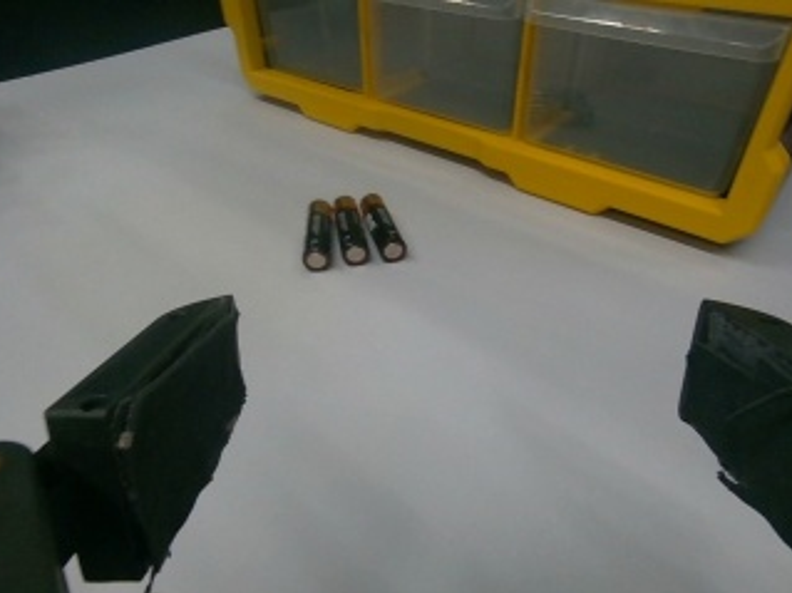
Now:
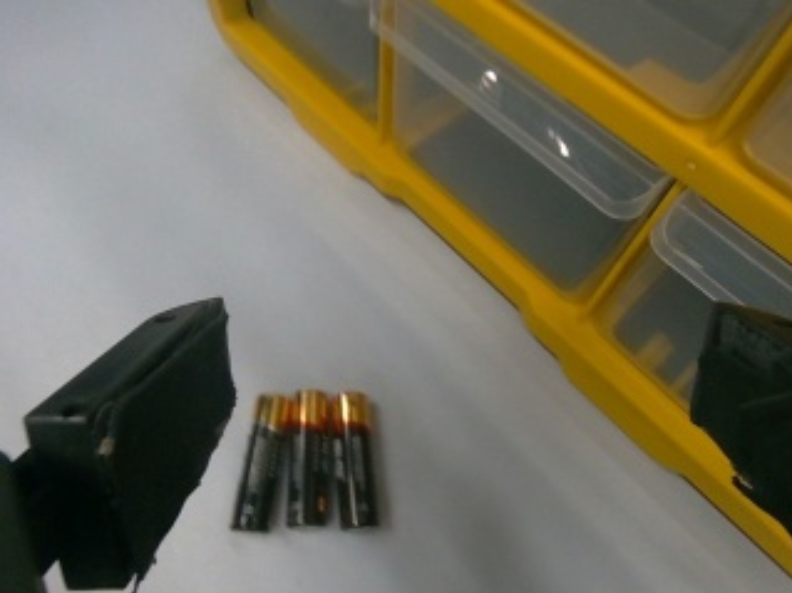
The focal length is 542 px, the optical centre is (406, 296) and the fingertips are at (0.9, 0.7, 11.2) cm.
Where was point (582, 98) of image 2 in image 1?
out of view
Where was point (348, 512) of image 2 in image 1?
[385, 251]
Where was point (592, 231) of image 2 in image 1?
[503, 59]
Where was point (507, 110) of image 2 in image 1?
out of view
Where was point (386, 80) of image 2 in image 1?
[367, 46]
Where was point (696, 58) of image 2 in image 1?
out of view
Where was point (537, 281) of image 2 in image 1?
[487, 133]
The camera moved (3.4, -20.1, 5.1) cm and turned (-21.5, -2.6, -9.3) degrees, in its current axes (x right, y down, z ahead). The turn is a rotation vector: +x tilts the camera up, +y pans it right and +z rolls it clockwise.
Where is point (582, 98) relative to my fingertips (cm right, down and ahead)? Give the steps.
In image 1: out of view, so can't triangulate
Depth by eye: about 14.9 cm
Right of the camera = (x - centre x) * depth / focal length = (582 - 406) * 14.9 / 542 = 4.8 cm
Down from the camera = (y - centre y) * depth / focal length = (98 - 296) * 14.9 / 542 = -5.4 cm
From the fingertips = (right, down, depth) - fingertips = (4.8, -5.4, 14.9) - (0.9, 0.7, 11.2) = (3.9, -6.1, 3.7) cm
If I closed now, would that point be between the fingertips? no
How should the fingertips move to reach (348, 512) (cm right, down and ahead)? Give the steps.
In image 1: (385, 251)
Lens distortion: small
Corrected for the turn = (385, 251) rotated by (21.5, 2.6, 9.3) degrees = (435, 29)
Parallax in y = 29 - 512 = -483 px
Pixels from centre = 29 - 296 = -267 px
Depth = (focal length * move down - pixels from centre * move ahead) / parallax = (542 * (-20.1) - (-267) * 5.1) / (-483) = (-10894.2 - (-1361.7)) / (-483) = -9532.5 / (-483) = 19.7 cm
Right of the camera = (x - centre x) * depth / focal length = (348 - 406) * 19.7 / 542 = -2.1 cm
Down from the camera = (y - centre y) * depth / focal length = (512 - 296) * 19.7 / 542 = 7.9 cm
From the fingertips = (right, down, depth) - fingertips = (-2.1, 7.9, 19.7) - (0.9, 0.7, 11.2) = (-3.0, 7.2, 8.5) cm
If I closed now, would that point be between the fingertips? no
